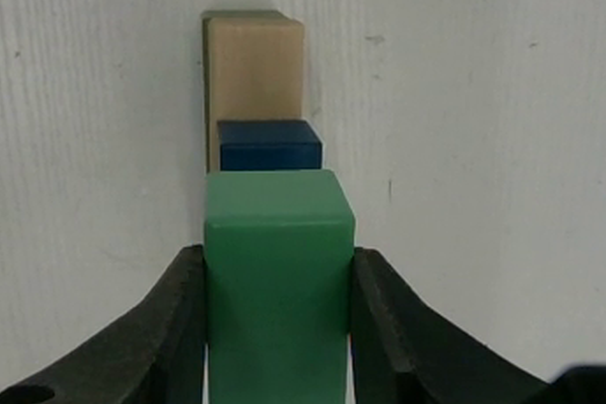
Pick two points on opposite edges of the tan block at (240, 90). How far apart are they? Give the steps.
Physical size: about 3.0 cm
Edges: (207, 92), (302, 89)
Apparent size = sqrt((302 - 207)^2 + (92 - 89)^2) = 95 px
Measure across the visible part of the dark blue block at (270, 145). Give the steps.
Physical size: about 2.7 cm
Edges: (221, 147), (319, 144)
Apparent size = sqrt((319 - 221)^2 + (147 - 144)^2) = 98 px
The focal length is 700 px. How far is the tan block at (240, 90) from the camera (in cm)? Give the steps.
Depth = focal length * physical size / apparent size = 700 * 3.0 / 95 = 22.1 cm
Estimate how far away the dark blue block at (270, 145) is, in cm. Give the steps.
Depth = focal length * physical size / apparent size = 700 * 2.7 / 98 = 19.3 cm
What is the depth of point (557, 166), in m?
0.288
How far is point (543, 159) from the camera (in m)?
0.286
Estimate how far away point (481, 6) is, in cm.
26.3
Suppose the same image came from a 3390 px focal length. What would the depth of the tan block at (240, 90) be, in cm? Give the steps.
Depth = focal length * physical size / apparent size = 3390 * 3.0 / 95 = 107.1 cm
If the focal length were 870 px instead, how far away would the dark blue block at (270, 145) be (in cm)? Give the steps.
Depth = focal length * physical size / apparent size = 870 * 2.7 / 98 = 24.0 cm
